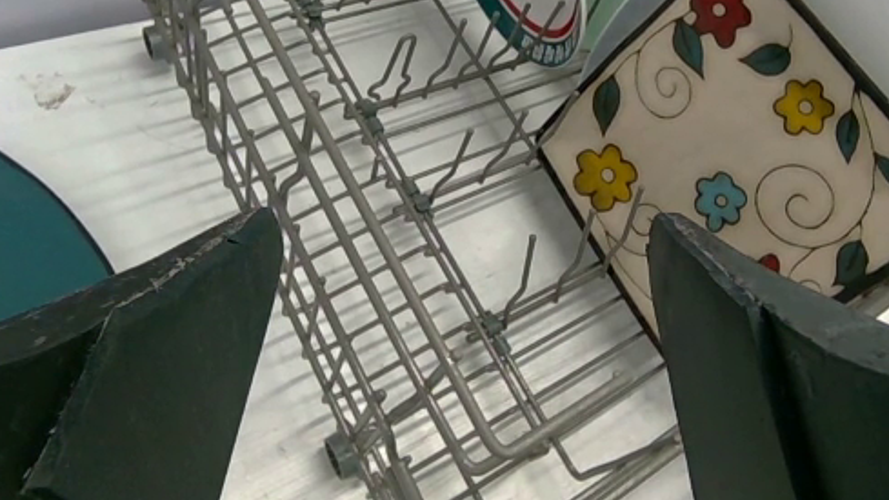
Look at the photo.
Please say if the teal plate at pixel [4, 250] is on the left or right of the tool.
left

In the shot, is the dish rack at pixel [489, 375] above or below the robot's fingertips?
below

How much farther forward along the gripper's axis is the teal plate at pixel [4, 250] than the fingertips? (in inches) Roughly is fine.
6 inches

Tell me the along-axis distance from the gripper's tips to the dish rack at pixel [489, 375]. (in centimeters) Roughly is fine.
10 centimeters

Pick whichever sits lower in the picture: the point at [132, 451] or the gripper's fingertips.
the point at [132, 451]

